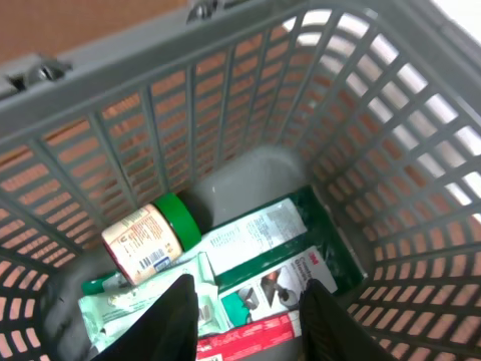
What distance separates the green-lidded jar at <156, 234> from the camera? (Unit: centimeters)
32.1 cm

Tell me how to nudge the arm so it's aiming right at the pale mint packet at <112, 310>. (Unit: centimeters)
13.7 cm left, 18.3 cm down

Check whether the end effector's approach axis comes within 4.5 cm of the grey basket at <230, 108>. Reply YES or NO.
YES

Estimate how far the green-lidded jar at <156, 234> sits to the left or right of the gripper tips. (Unit: centimeters)
9.4 cm left

After going 30 cm forward, am I still short of the grey basket at <230, 108>? Reply YES or NO.
NO

How far does the TCP still need to travel forward to reach the level of the pale mint packet at <112, 310>? (Unit: centimeters)
15.9 cm

